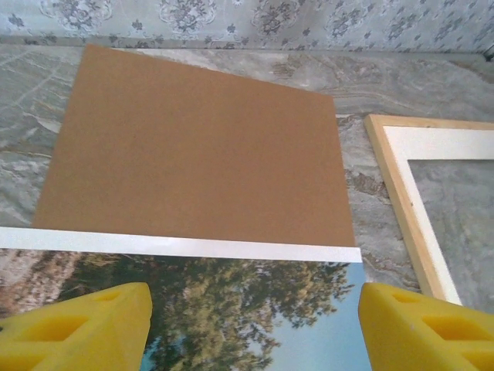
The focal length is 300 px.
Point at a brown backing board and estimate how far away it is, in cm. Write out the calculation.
Pixel: (170, 148)
Edge pixels: (59, 136), (341, 153)
Span in the image = sqrt((341 - 59)^2 + (153 - 136)^2) = 283 px
Real span: about 30.6 cm
Distance from the camera = focal length * real span / span in the image = 300 * 30.6 / 283 = 32.4 cm
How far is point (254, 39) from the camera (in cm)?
41.9
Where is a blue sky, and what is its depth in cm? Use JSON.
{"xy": [329, 345], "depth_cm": 27.6}
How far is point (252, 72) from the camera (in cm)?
39.0
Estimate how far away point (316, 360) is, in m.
0.267
